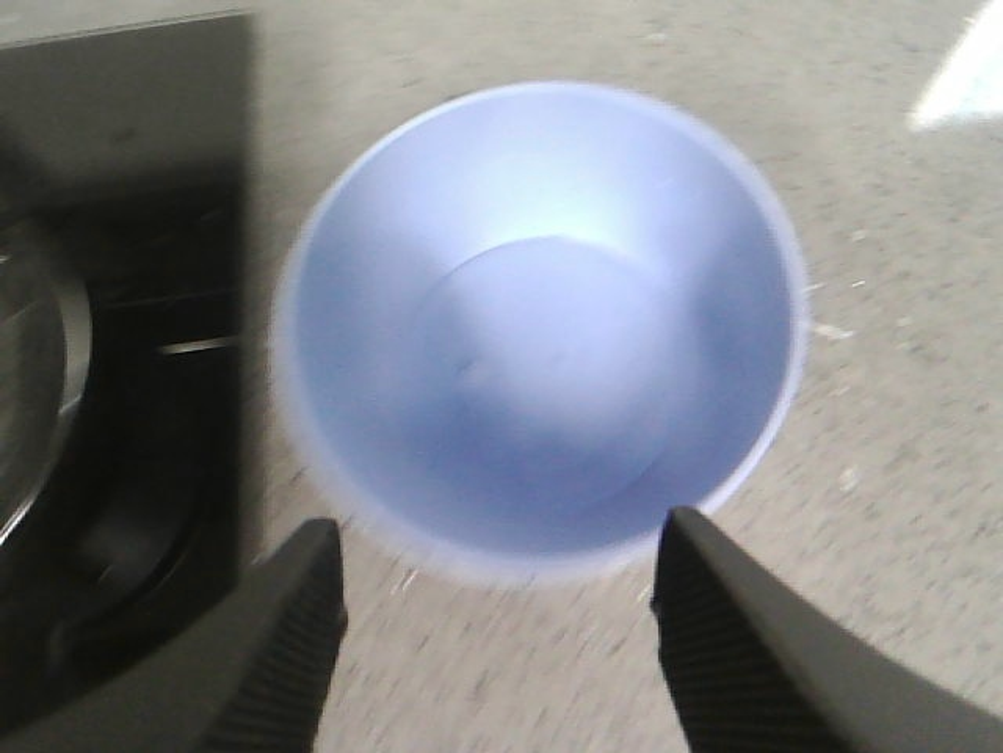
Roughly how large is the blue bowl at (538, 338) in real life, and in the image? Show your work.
Actual span ≈ 15.2 cm
Opposite edges: (273, 353), (804, 308)
Apparent span = √((804 − 273)² + (353 − 308)²) = 533 px
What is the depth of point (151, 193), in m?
0.329
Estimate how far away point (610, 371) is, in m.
0.279
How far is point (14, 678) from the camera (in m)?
0.259
